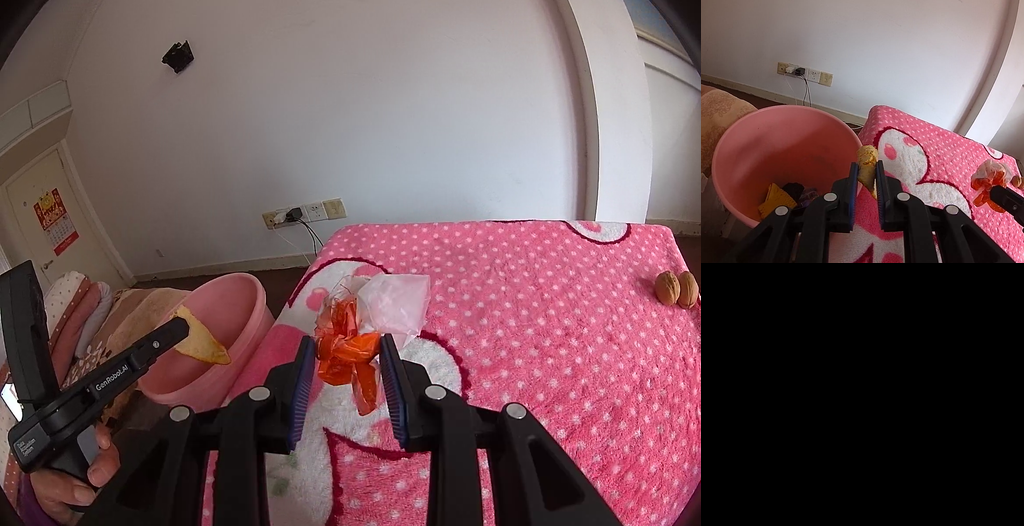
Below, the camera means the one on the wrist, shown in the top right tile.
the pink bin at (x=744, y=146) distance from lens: 21.8 cm.
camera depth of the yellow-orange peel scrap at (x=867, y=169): 11.6 cm.
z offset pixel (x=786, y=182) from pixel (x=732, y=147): 15.2 cm.
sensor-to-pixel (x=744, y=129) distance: 21.4 cm.
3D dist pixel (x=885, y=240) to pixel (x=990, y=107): 105.8 cm.
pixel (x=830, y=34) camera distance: 80.6 cm.
